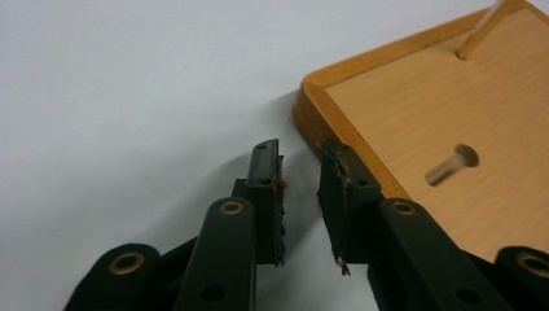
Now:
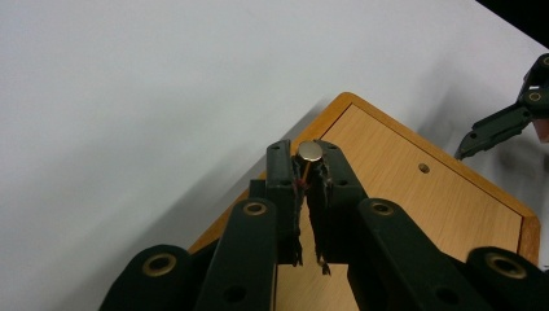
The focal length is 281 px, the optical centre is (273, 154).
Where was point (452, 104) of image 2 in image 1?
out of view
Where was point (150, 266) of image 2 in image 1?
on the gripper
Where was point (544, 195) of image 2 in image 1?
out of view
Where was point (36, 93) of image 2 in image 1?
out of view
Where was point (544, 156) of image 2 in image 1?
out of view
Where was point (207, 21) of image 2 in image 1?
out of view
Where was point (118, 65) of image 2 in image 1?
out of view
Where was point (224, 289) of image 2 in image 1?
on the gripper
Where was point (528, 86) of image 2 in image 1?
moved
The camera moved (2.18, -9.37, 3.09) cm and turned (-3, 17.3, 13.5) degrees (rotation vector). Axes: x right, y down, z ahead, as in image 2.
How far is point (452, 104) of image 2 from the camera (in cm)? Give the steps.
Same point in image 1: out of view, so can't triangulate
Depth by eye ≈ 23.4 cm
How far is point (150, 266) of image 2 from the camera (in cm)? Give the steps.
Same point in image 1: it moves with the camera, so can't triangulate
Depth by eye ≈ 5.4 cm
